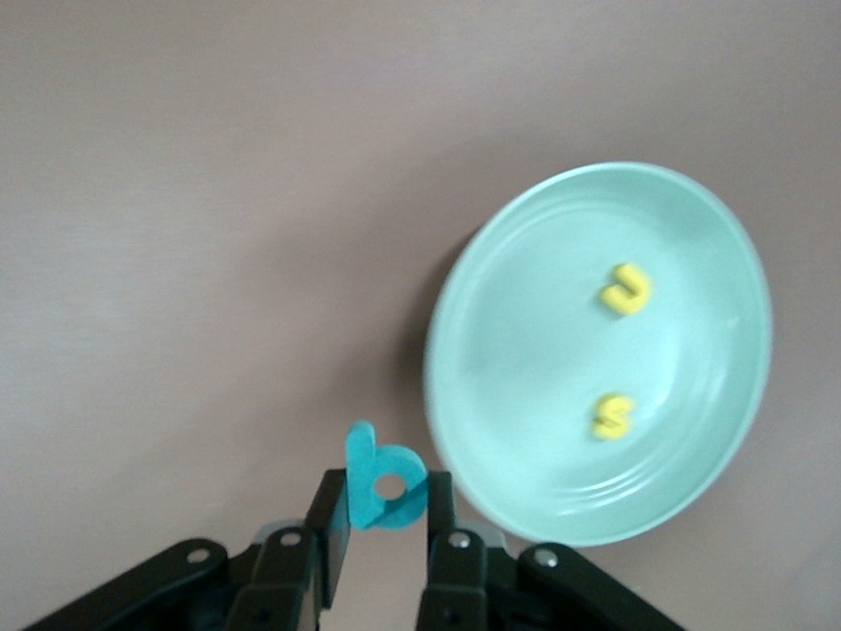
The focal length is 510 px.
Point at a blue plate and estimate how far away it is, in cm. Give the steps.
Location: (527, 351)
Endpoints: (597, 164), (597, 543)
Apparent span = 543 - 164 = 379 px
Physical span ≈ 19.8 cm
Depth = focal length · physical span / apparent span = 510 · 19.8 / 379 = 26.6 cm
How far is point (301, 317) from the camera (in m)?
0.241
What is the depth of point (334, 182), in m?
0.237
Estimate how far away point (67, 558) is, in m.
0.228
